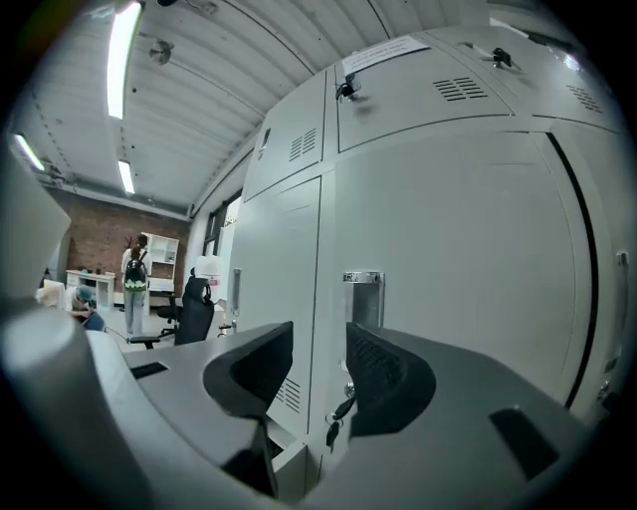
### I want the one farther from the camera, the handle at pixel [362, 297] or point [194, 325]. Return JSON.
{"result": "point [194, 325]"}

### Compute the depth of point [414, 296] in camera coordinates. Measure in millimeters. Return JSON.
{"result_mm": 120}

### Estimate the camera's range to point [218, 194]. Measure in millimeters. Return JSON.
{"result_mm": 2473}

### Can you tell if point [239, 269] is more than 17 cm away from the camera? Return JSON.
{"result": true}

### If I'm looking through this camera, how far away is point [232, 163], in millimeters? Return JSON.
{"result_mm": 1791}

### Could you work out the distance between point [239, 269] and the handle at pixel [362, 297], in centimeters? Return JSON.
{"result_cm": 28.5}

